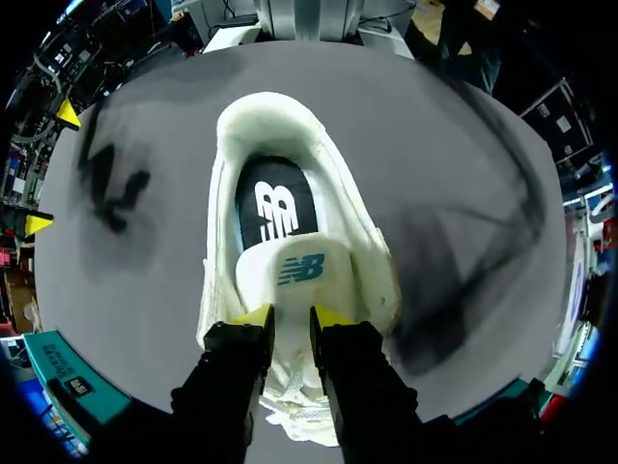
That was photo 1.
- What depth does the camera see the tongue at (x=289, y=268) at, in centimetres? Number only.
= 11.2
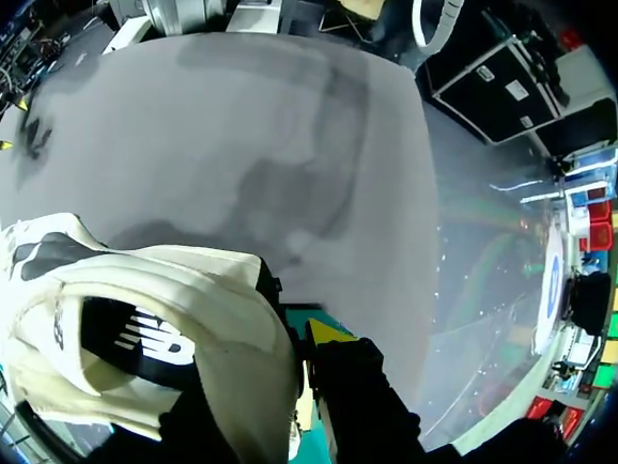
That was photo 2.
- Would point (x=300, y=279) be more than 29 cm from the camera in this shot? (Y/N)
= Y
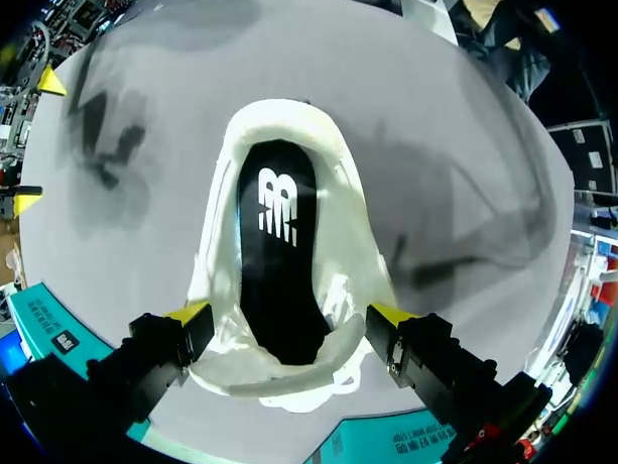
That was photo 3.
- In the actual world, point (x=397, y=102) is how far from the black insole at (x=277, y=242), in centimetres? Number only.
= 19.0
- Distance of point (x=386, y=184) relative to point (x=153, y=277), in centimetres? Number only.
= 27.9
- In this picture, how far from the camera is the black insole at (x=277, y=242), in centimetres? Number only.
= 16.2
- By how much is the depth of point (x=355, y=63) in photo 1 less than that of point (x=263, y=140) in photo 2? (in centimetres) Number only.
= 15.6
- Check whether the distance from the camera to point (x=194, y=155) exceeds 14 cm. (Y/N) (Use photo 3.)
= Y
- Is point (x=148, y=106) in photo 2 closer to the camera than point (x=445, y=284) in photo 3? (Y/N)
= N
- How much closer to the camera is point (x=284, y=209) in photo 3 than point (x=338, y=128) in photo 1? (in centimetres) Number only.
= 4.6
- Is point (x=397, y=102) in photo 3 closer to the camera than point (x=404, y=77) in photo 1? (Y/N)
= Y
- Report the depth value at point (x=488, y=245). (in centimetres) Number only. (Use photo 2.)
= 153.2
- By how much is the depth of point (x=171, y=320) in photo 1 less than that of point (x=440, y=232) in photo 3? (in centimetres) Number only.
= 2.7
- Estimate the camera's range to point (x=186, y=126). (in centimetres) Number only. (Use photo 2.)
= 34.0
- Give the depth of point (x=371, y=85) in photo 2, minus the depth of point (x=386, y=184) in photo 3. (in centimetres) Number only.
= 25.2
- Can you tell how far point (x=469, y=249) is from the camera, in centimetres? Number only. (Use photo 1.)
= 18.5
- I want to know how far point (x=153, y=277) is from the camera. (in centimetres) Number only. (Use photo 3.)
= 19.9
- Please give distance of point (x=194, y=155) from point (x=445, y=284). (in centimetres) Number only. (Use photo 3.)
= 31.5
